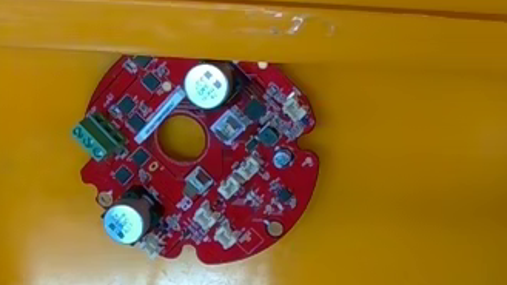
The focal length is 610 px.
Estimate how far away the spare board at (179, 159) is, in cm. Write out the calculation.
Real span ≈ 8.5 cm
Endpoints: (90, 154), (318, 167)
Span in the image = sqrt((318 - 90)^2 + (167 - 154)^2) = 228 px
Distance = focal length * real span / span in the image = 610 * 8.5 / 228 = 22.7 cm
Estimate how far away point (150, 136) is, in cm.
23.3
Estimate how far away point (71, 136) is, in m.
0.241
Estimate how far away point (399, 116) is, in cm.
23.5
